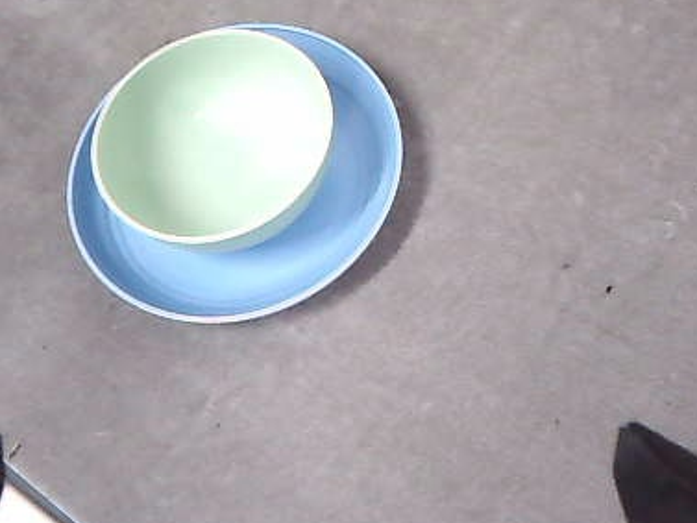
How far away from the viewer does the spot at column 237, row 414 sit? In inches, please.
roughly 17.4 inches
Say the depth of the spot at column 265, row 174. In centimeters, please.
roughly 48.8 centimeters
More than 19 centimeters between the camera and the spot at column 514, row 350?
yes
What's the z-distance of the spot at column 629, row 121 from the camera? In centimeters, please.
roughly 48.1 centimeters
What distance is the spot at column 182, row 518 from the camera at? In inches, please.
roughly 16.7 inches
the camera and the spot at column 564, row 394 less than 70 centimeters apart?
yes
